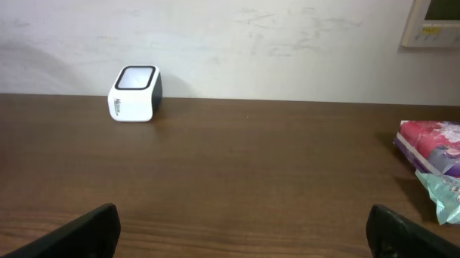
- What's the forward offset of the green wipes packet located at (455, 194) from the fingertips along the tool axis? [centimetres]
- about 15.6 cm
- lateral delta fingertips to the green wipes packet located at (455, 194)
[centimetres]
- 25.2 cm to the right
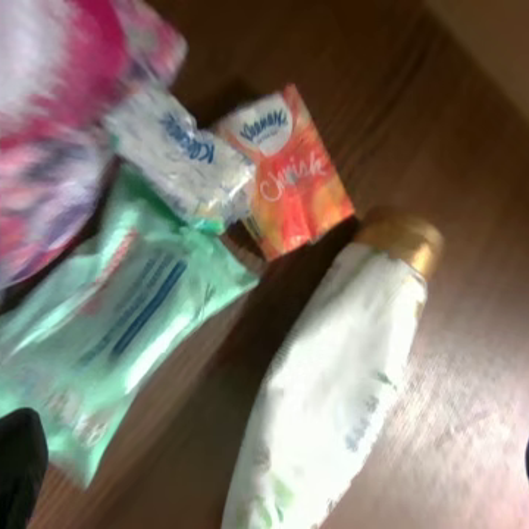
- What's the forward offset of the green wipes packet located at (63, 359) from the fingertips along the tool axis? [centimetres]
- about 7.7 cm
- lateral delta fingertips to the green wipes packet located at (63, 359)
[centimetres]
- 8.3 cm to the left
